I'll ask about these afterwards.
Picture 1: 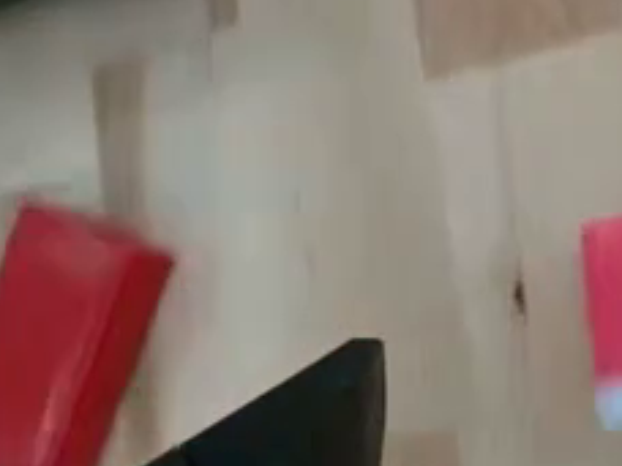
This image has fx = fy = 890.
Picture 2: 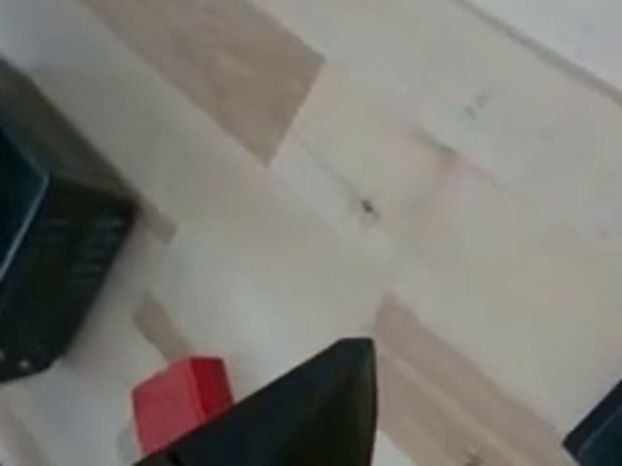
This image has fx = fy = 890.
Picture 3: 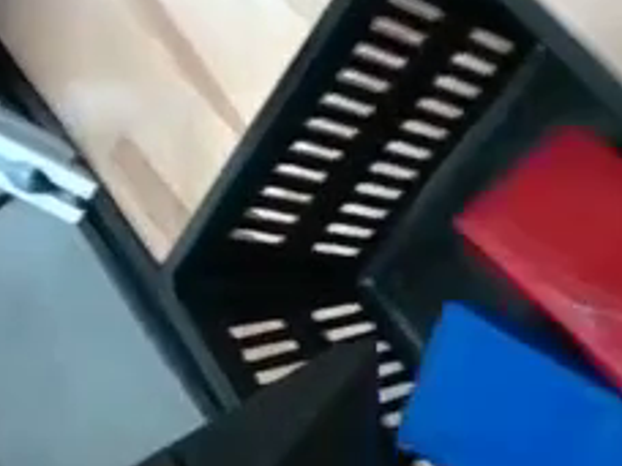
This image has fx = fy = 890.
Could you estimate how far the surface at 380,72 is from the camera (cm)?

about 19.8 cm

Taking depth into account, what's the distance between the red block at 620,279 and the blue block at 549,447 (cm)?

about 4.0 cm

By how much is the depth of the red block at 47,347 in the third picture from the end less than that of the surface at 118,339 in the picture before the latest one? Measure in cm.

17.5 cm

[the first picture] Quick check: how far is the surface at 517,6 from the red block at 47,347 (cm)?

about 12.8 cm

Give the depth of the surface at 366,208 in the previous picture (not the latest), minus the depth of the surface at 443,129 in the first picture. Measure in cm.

12.2 cm

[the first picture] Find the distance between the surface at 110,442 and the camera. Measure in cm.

about 22.3 cm

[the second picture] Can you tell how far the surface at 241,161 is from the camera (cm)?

about 35.3 cm

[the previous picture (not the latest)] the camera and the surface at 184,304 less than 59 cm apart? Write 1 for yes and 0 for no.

1

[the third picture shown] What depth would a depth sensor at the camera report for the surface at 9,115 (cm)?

about 35.7 cm

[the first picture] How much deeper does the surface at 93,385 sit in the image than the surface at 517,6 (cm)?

about 2.9 cm

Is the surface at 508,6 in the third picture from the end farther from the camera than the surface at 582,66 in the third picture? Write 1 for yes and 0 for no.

1

